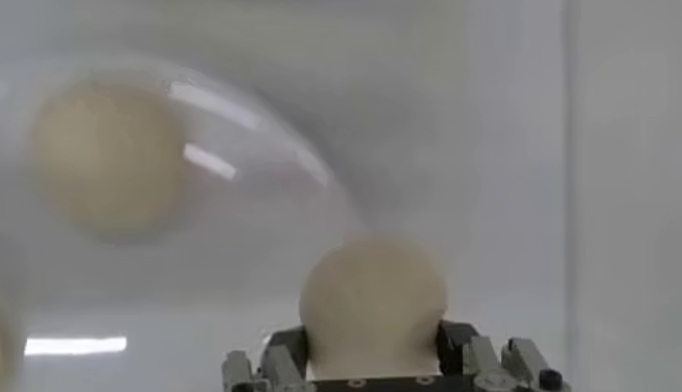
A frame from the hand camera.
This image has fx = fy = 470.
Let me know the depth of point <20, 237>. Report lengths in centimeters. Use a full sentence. The camera's distance to point <20, 237> comes out to 26.3 centimeters.
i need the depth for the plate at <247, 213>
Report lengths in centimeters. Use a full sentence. The z-distance from the camera to the plate at <247, 213> is 30.3 centimeters.
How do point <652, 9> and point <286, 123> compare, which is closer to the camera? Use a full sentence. Out of point <652, 9> and point <286, 123>, closest to the camera is point <286, 123>.
